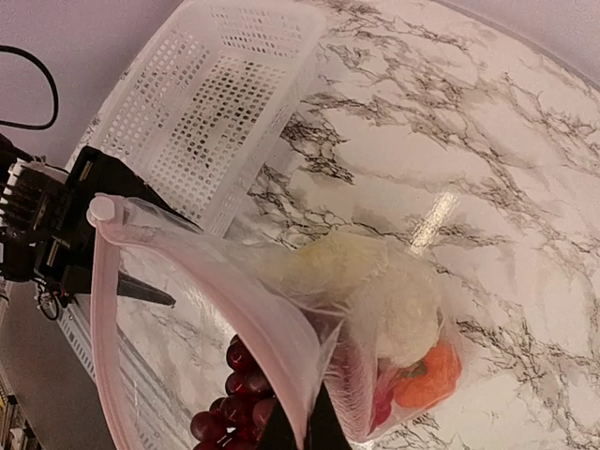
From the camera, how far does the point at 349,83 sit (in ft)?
1.323

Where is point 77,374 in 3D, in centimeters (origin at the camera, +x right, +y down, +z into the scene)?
(-41.0, 29.0, 47.5)

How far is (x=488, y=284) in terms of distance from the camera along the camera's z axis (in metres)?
0.305

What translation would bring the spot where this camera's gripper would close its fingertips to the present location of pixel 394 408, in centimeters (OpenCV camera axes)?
(10.9, 14.8, 20.3)

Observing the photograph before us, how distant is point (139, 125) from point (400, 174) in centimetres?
39.5

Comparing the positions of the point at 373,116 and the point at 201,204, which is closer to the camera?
the point at 373,116

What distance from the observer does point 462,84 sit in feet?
1.156

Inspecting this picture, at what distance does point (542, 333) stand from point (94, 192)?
0.446m

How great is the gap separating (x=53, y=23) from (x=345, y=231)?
68.7cm

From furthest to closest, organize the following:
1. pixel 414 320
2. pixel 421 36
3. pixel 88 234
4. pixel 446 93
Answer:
pixel 421 36 > pixel 446 93 > pixel 414 320 > pixel 88 234

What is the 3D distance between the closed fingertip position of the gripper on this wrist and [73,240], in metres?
0.175

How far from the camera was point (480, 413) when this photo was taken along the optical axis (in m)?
0.278

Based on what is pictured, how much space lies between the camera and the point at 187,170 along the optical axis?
463 mm

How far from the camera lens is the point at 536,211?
0.299 m

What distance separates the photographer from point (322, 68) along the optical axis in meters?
0.420

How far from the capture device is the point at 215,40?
0.461 m

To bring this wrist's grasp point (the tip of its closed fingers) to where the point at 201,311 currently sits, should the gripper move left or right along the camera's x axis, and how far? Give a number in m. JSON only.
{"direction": "left", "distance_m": 0.123}

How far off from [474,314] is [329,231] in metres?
0.193

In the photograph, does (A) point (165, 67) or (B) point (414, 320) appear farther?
(A) point (165, 67)

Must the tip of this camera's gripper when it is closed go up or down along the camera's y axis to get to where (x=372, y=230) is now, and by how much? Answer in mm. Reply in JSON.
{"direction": "up", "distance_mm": 43}

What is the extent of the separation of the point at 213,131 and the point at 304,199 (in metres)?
0.180

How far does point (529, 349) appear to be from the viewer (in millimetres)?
274

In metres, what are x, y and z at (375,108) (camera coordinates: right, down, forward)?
(0.106, -0.145, 0.385)

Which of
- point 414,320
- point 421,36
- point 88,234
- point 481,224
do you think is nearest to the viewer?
point 88,234

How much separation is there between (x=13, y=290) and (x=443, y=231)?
3.074 ft

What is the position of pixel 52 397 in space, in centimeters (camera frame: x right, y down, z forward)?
(-51.9, 38.1, 49.5)
